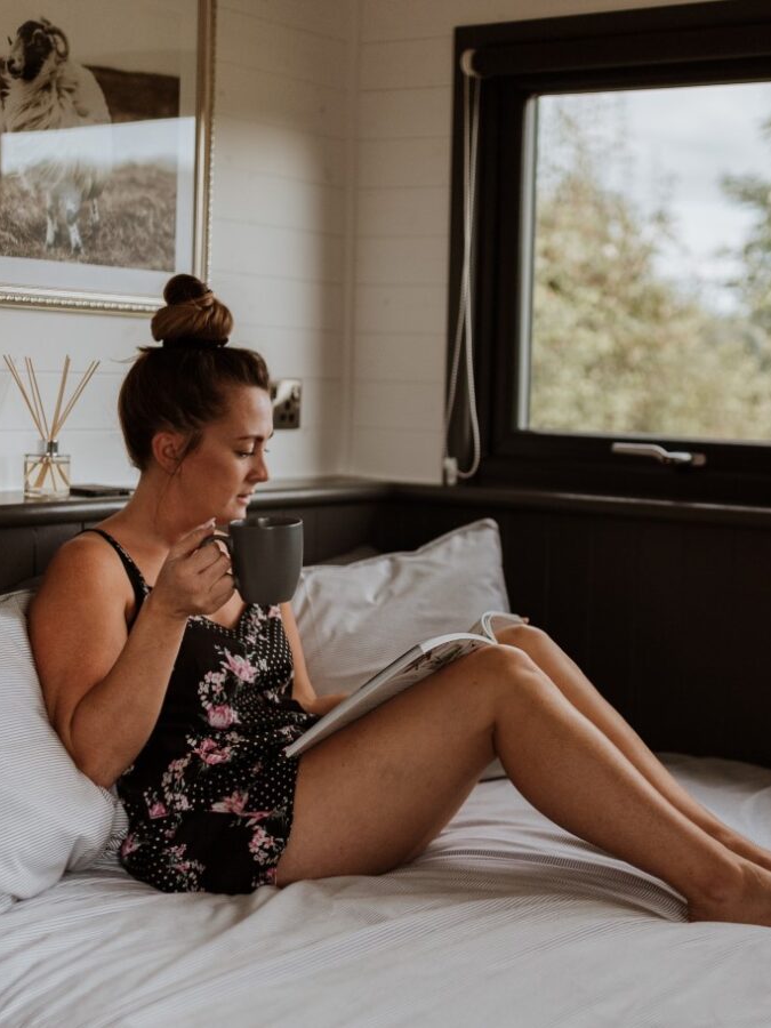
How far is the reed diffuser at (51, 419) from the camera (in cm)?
274.8
